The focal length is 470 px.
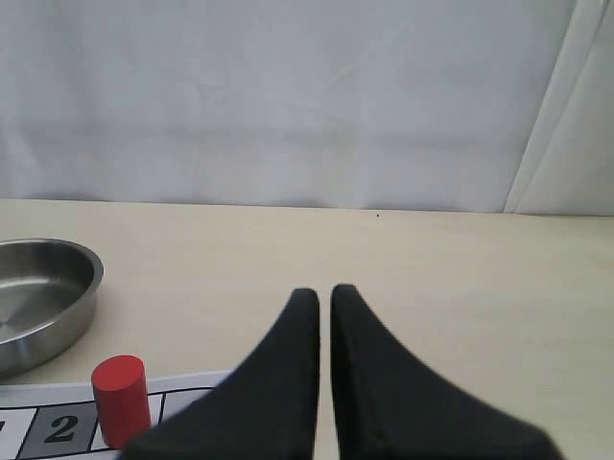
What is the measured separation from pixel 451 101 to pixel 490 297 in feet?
0.912

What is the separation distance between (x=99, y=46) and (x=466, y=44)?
1.562 ft

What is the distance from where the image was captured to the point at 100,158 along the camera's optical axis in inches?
27.01

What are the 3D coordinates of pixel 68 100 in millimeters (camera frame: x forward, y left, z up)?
(646, 321, 150)

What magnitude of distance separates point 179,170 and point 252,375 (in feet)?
2.142

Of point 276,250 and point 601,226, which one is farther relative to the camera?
point 601,226

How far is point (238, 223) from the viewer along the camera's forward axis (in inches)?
26.18

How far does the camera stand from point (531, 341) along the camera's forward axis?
18.29 inches

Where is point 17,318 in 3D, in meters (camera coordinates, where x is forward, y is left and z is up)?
(0.455, 0.275, -0.103)

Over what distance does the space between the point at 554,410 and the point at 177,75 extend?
56.3 cm

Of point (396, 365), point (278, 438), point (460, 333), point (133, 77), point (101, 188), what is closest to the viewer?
point (278, 438)

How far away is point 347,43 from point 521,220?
37.7 centimetres

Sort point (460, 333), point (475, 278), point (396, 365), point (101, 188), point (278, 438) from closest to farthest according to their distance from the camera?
point (278, 438) < point (396, 365) < point (460, 333) < point (475, 278) < point (101, 188)

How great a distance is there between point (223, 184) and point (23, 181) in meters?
0.291

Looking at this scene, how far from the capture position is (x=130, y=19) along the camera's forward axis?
603 millimetres

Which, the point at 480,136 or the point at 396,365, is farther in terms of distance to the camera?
the point at 480,136

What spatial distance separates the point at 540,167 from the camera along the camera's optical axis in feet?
2.306

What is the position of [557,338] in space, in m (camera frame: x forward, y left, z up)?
(0.472, -0.249, -0.126)

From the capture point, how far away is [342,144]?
683 millimetres

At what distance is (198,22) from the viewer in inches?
23.82

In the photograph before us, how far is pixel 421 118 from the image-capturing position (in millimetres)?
666

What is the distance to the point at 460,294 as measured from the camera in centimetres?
53.3

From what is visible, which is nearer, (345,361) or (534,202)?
(345,361)
